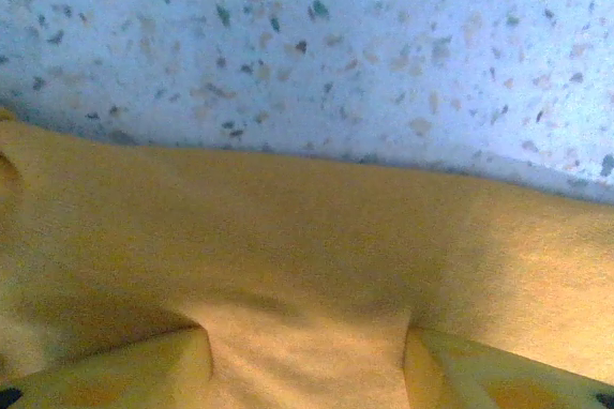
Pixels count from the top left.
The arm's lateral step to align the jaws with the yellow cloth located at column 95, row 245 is 1.5 in left.
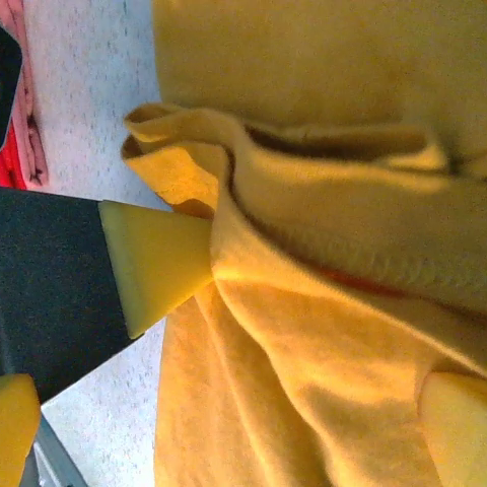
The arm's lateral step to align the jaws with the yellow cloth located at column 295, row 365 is 0.8 in right.
